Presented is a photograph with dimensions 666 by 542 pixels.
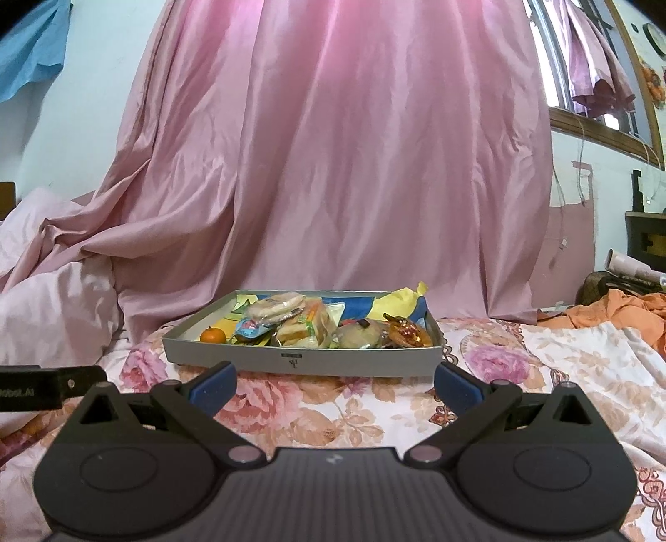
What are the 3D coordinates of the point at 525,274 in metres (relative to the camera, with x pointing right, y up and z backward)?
(0.477, 0.039, -0.670)

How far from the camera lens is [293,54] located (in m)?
0.510

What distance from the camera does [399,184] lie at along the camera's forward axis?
0.583 meters

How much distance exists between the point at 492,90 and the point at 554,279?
551mm

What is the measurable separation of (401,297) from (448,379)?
0.434 meters

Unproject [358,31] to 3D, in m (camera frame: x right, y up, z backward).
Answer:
(0.054, 0.607, -0.533)

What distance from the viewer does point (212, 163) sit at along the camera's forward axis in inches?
22.70

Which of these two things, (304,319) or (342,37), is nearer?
(304,319)

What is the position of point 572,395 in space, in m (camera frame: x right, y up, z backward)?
(0.070, -0.031, -0.067)

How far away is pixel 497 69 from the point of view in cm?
54.2

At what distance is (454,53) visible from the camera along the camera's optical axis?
22.28 inches

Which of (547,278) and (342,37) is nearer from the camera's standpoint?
(342,37)

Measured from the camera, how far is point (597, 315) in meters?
0.507

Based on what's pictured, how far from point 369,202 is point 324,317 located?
0.300 m

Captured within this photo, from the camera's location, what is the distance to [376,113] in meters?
0.548

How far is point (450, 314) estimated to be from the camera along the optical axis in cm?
66.2

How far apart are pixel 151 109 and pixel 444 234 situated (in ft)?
2.310

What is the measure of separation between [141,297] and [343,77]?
632 mm

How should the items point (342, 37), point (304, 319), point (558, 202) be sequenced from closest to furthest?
point (304, 319), point (342, 37), point (558, 202)

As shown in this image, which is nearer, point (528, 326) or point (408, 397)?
point (408, 397)

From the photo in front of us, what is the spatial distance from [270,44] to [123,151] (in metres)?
0.363

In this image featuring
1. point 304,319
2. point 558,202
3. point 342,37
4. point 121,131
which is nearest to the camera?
point 304,319

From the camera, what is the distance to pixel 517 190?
22.90 inches
